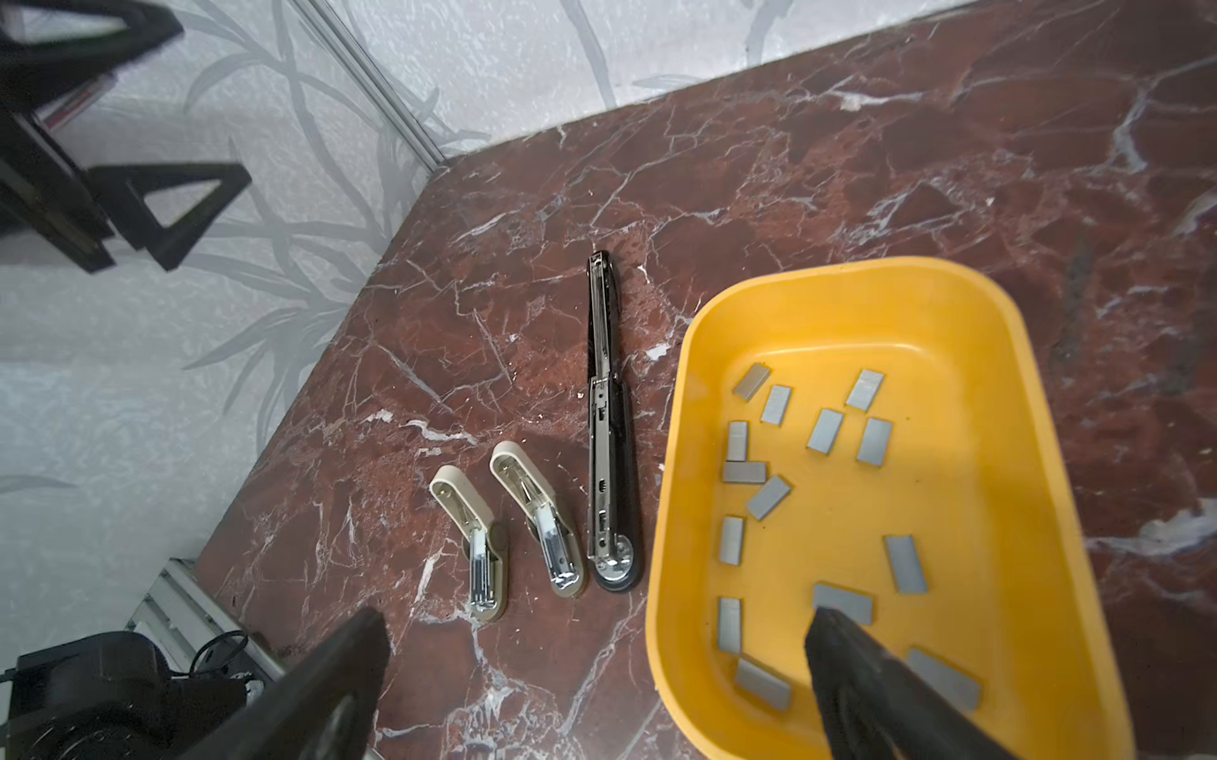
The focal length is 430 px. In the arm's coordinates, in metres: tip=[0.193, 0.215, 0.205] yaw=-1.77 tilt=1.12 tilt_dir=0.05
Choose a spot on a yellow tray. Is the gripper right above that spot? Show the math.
Yellow tray: at (664, 501)
Where the gripper would land: (750, 664)
Offset right in the image ≈ -0.019 m
Offset up in the image ≈ 0.071 m
Image right, in the arm's axes = (cos(yaw), sin(yaw)) = (cos(-1.77), sin(-1.77)) = (-0.198, -0.980)
Image up, in the arm's axes = (-sin(yaw), cos(yaw)) = (0.980, -0.198)
Move = offset right · image right + offset up · image up = -0.019 · (-0.198, -0.980) + 0.071 · (0.980, -0.198) = (0.073, 0.005) m
Target = tip + move = (0.193, 0.215) + (0.073, 0.005) = (0.266, 0.220) m
Distance to move = √(0.073² + 0.005²) = 0.073 m
Lined up (within 0.02 m)? 0.073 ≥ 0.02, so no
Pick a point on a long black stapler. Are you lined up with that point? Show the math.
Long black stapler: at (609, 434)
Where the gripper would land: (750, 664)
Offset right in the image ≈ -0.069 m
Offset up in the image ≈ 0.138 m
Image right, in the arm's axes = (cos(yaw), sin(yaw)) = (cos(-1.77), sin(-1.77)) = (-0.198, -0.980)
Image up, in the arm's axes = (-sin(yaw), cos(yaw)) = (0.980, -0.198)
Move = offset right · image right + offset up · image up = -0.069 · (-0.198, -0.980) + 0.138 · (0.980, -0.198) = (0.149, 0.040) m
Target = tip + move = (0.193, 0.215) + (0.149, 0.040) = (0.342, 0.255) m
Distance to move = √(0.149² + 0.040²) = 0.154 m
Lined up (within 0.02 m)? 0.154 ≥ 0.02, so no
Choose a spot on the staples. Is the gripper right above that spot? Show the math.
Staples: at (824, 431)
Where the gripper would land: (750, 664)
Offset right in the image ≈ 0.071 m
Offset up in the image ≈ 0.116 m
Image right, in the arm's axes = (cos(yaw), sin(yaw)) = (cos(-1.77), sin(-1.77)) = (-0.198, -0.980)
Image up, in the arm's axes = (-sin(yaw), cos(yaw)) = (0.980, -0.198)
Move = offset right · image right + offset up · image up = 0.071 · (-0.198, -0.980) + 0.116 · (0.980, -0.198) = (0.100, -0.093) m
Target = tip + move = (0.193, 0.215) + (0.100, -0.093) = (0.293, 0.122) m
Distance to move = √(0.100² + (-0.093)²) = 0.137 m
Lined up (within 0.02 m)? 0.137 ≥ 0.02, so no
